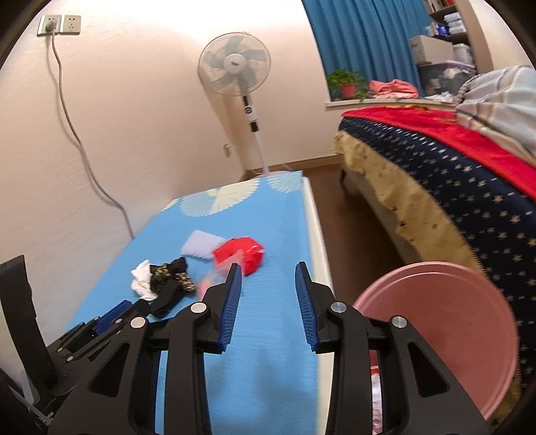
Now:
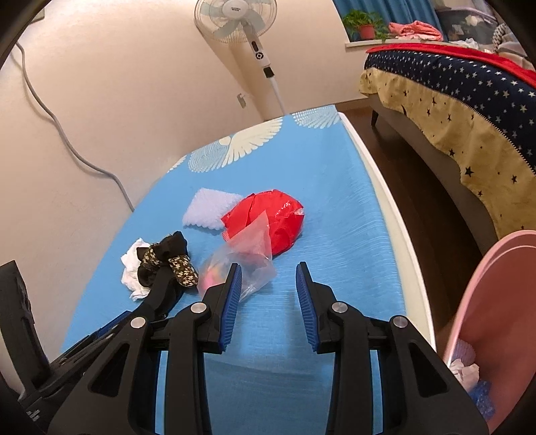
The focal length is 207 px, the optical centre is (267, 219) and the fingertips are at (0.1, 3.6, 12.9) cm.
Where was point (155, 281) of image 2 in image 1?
[164, 288]
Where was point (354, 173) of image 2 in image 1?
[299, 229]
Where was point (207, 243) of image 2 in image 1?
[199, 267]
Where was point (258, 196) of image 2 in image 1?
[237, 240]
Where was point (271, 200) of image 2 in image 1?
[245, 243]
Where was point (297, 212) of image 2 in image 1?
[260, 251]
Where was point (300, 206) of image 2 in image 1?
[262, 248]
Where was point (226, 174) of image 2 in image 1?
[214, 221]
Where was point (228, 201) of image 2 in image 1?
[217, 241]
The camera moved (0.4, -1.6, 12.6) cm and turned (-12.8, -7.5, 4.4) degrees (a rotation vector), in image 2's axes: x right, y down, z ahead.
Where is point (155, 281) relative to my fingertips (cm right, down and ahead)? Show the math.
Match in image 1: (164, 288)
Lens distortion: noticeable, but triangulation still works here
Without the rotation = (164, 288) rotated by (12.8, 7.5, -4.4) degrees = (203, 243)
Shift in x = 203 - 155 = 48 px
Pixels from centre = 203 - 267 = -64 px
Depth = (focal length · move right - pixels from centre · move ahead) / shift = (207 · 0.4 - (-64) · 12.6) / 48 = (82.8 - (-806.4)) / 48 = 889.2 / 48 = 18.5 cm
Right of the camera ≈ -11.6 cm
Down from the camera ≈ 6.4 cm
Offset = (right, down, depth) - fingertips = (-11.6, 6.4, 18.5) - (0.1, 3.6, 12.9) = (-11.7, 2.8, 5.6) cm
Would the fingertips close on that exact spot? no
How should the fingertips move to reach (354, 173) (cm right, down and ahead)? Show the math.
Match in image 1: (299, 229)
Lens distortion: too large to triangulate
Estimated depth ≈ 20.4 cm
Right of the camera ≈ 9.3 cm
Down from the camera ≈ -5.0 cm
Offset = (right, down, depth) - fingertips = (9.3, -5.0, 20.4) - (0.1, 3.6, 12.9) = (9.2, -8.6, 7.5) cm
Would the fingertips close on that exact spot? no
